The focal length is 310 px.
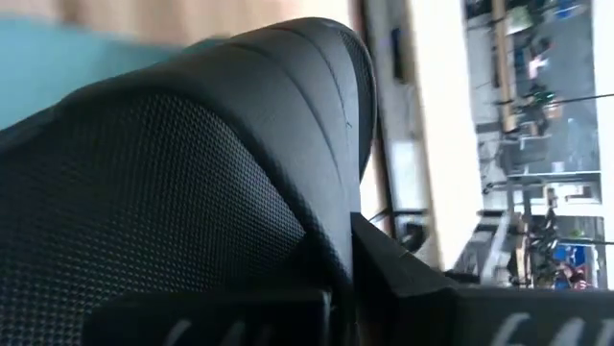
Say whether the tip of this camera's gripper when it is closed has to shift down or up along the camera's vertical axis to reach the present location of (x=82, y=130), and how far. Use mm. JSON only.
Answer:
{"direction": "up", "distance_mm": 29}

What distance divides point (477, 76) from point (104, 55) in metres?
3.334

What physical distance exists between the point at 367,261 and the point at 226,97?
4.8cm

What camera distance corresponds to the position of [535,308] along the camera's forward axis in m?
0.034

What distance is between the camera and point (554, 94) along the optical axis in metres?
2.854

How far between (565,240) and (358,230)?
4441 millimetres

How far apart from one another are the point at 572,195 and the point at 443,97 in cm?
416.2

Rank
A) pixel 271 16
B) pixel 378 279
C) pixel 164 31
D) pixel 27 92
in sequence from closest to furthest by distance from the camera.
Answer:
pixel 378 279
pixel 27 92
pixel 164 31
pixel 271 16

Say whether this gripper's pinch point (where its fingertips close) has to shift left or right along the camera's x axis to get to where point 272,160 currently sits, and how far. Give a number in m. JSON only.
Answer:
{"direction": "left", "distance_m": 0.019}

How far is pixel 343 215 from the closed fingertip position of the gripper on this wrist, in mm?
26

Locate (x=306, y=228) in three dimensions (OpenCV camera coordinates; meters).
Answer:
(-0.001, 0.012, 0.070)

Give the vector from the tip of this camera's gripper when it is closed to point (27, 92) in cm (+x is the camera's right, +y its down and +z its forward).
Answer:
(-17.0, -6.4, 6.3)

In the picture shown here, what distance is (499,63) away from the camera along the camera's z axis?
2.629 meters

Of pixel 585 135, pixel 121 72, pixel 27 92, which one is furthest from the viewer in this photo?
pixel 585 135

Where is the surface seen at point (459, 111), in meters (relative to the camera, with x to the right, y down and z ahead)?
(0.191, -0.081, 0.403)

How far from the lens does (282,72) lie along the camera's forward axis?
0.091 meters

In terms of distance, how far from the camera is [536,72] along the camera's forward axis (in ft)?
9.205

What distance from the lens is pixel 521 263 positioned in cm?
295.6

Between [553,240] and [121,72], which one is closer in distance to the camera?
[121,72]

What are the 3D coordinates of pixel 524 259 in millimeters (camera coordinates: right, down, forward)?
(2086, 832, 3022)

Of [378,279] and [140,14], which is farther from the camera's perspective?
[140,14]

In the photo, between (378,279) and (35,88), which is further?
(35,88)

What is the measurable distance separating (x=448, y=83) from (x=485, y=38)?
3.067 metres

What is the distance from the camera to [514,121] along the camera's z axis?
2.678 metres

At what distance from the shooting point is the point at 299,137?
0.078 metres

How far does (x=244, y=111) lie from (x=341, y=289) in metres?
0.044

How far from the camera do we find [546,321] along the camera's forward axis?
35 mm
